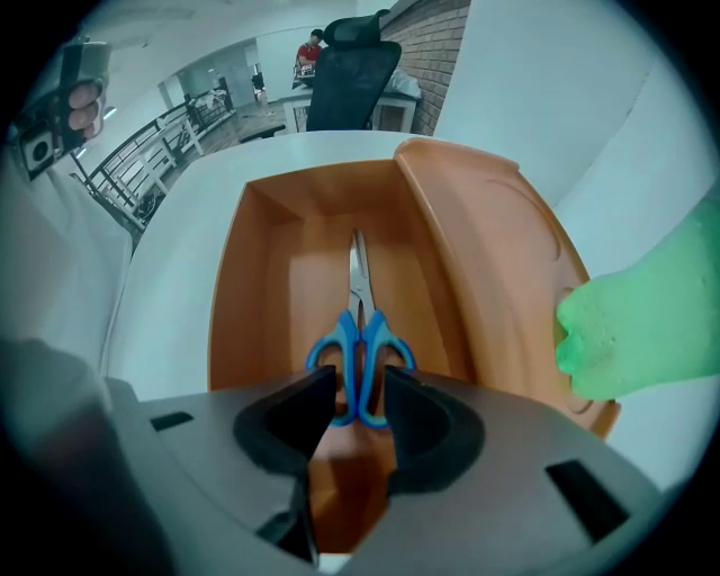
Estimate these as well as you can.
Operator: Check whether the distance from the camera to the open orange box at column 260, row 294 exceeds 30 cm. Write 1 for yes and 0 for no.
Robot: 0
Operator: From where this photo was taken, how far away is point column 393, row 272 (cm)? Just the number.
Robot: 14.0
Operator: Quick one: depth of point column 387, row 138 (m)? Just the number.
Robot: 0.270
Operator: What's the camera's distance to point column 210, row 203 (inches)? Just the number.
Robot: 7.2
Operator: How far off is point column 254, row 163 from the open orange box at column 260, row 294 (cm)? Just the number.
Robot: 25.6
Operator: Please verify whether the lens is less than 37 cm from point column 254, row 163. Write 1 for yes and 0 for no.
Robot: 1
